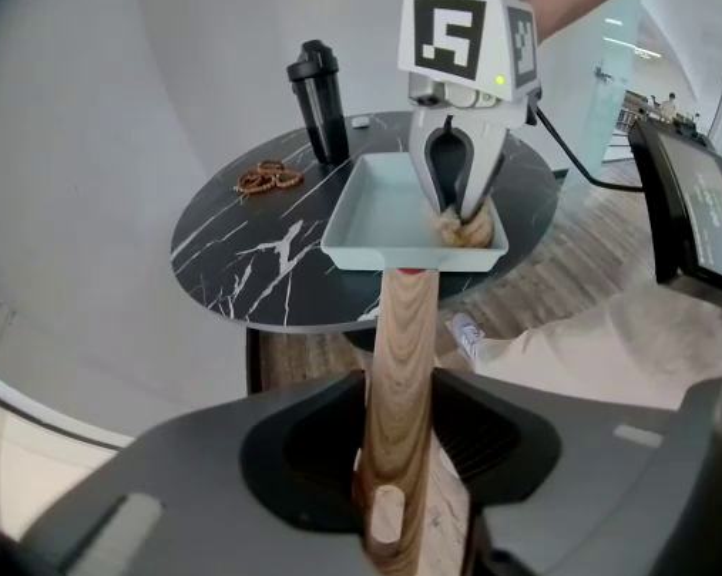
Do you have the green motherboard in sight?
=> no
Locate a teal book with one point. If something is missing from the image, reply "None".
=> None
